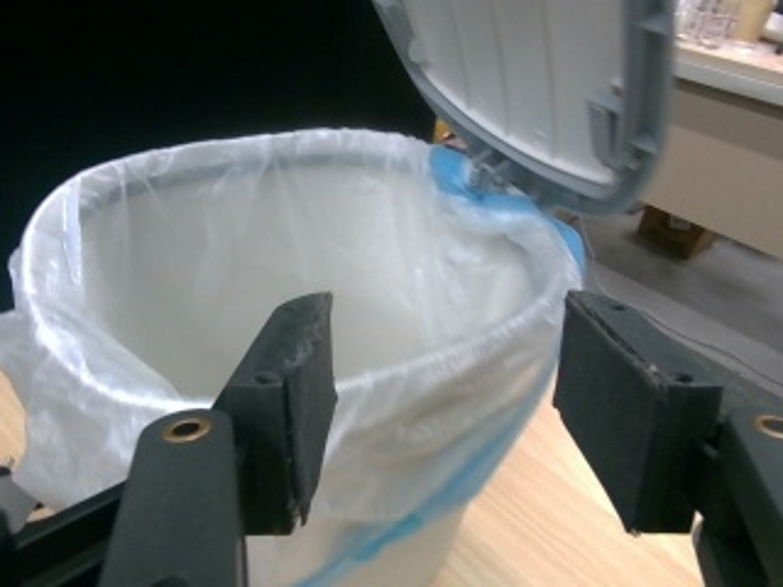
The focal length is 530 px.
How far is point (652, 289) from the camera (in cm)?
172.5
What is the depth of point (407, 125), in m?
1.460
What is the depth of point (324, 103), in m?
1.419
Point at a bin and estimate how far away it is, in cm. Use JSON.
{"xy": [245, 245], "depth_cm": 31.7}
